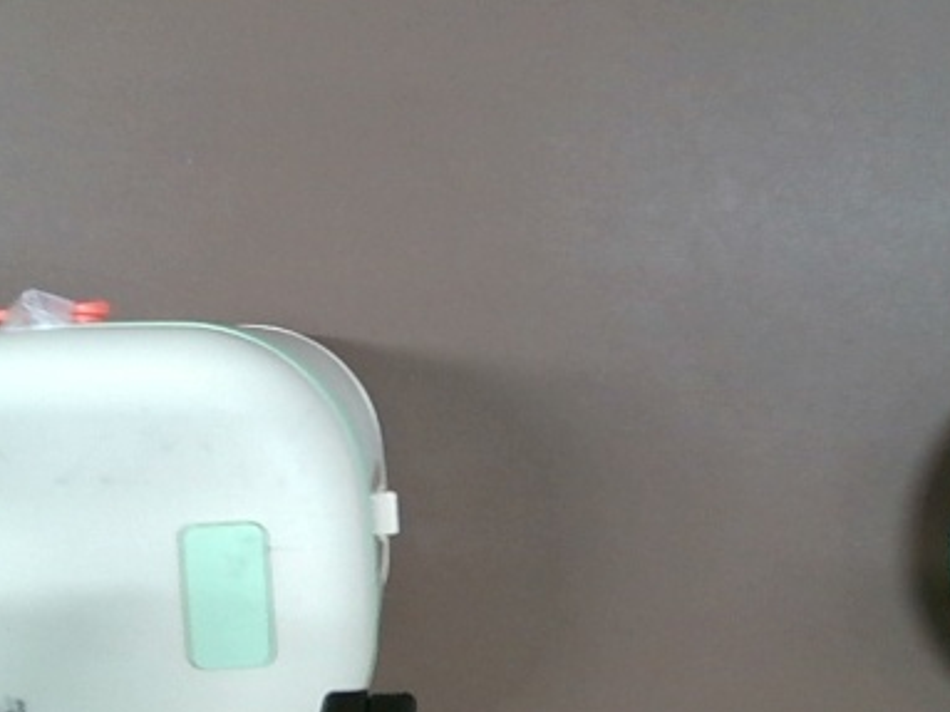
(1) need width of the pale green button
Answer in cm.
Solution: 2.5
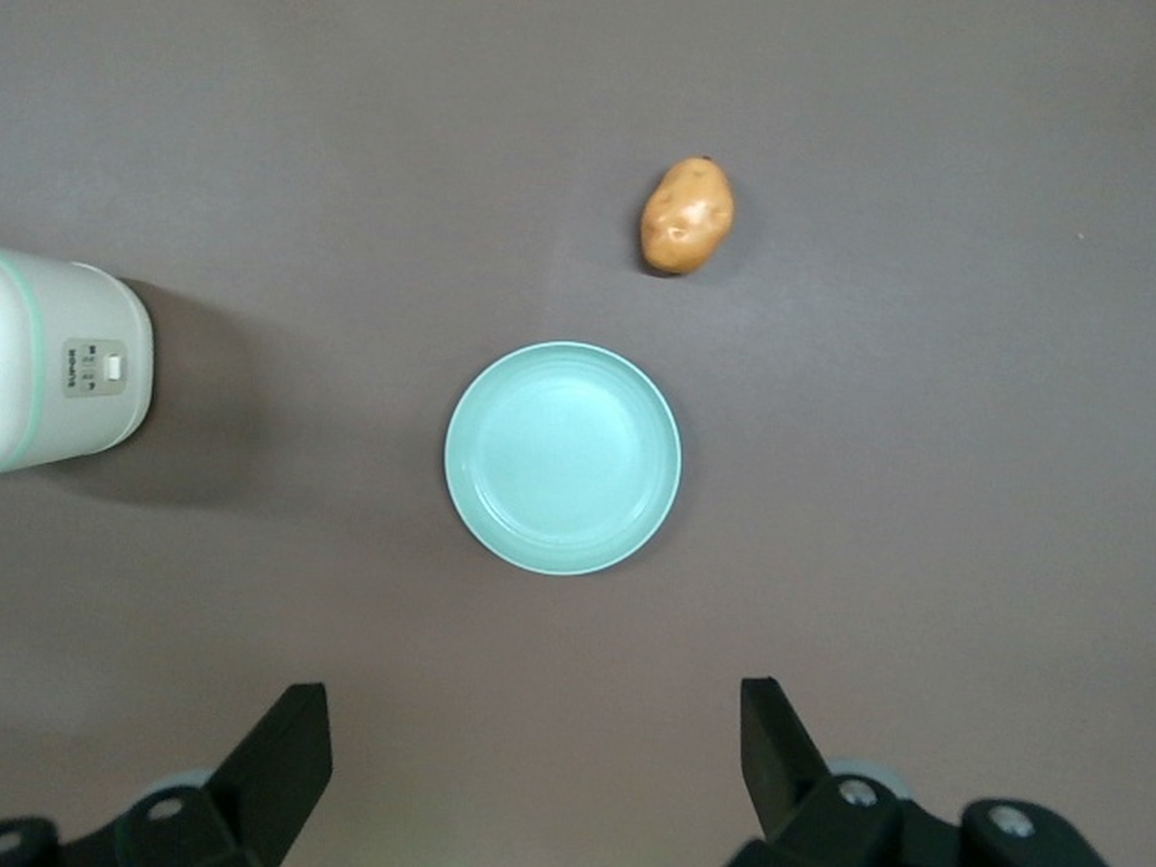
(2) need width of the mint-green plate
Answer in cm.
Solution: 19.8
